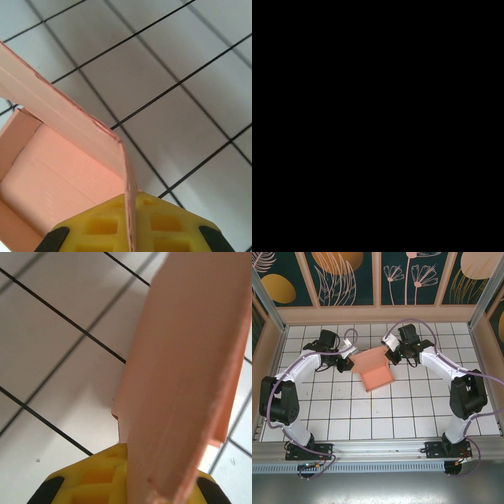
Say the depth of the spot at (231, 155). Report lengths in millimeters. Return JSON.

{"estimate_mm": 251}

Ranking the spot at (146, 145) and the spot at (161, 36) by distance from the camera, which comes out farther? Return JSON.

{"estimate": "spot at (161, 36)"}

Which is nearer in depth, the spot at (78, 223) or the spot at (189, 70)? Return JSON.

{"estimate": "spot at (78, 223)"}

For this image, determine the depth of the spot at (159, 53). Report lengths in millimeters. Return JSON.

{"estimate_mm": 296}

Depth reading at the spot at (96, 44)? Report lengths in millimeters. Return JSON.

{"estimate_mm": 301}

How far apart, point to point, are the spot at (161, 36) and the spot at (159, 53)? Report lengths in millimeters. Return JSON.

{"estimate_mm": 32}

